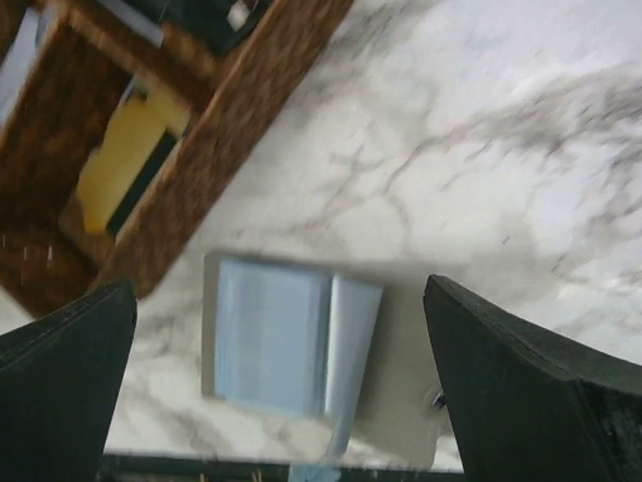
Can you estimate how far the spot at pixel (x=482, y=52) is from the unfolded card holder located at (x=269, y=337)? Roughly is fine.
20 centimeters.
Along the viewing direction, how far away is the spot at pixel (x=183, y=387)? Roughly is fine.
35 centimeters.
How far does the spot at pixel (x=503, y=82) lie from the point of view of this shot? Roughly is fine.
26 centimeters.
